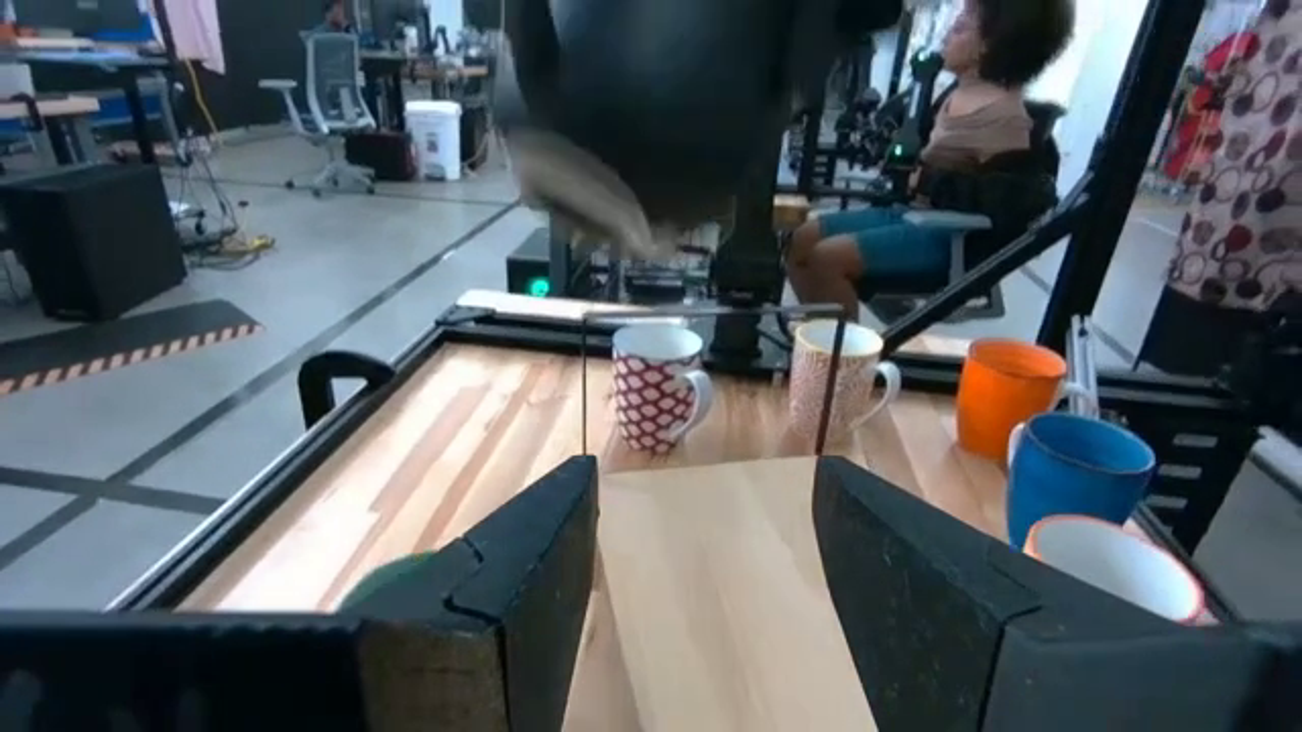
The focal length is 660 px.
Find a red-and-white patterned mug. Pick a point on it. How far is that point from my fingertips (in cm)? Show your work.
Where the fingertips would meet: pixel (716, 487), depth ≈ 11.0 cm
Red-and-white patterned mug: pixel (662, 383), depth ≈ 59.6 cm
Forward = object depth - fingertip depth = 59.6 - 11.0 = 48.6 cm
Right of the fingertips ≈ -0.4 cm
Down from the fingertips ≈ -0.9 cm
Distance = √(forward² + right² + down²) = √(48.6² + (-0.4)² + (-0.9)²) = 48.6 cm
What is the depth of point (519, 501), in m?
0.086
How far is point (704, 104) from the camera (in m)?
0.204
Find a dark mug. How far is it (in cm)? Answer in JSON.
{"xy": [1083, 466], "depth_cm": 46.6}
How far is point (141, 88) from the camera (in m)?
3.867
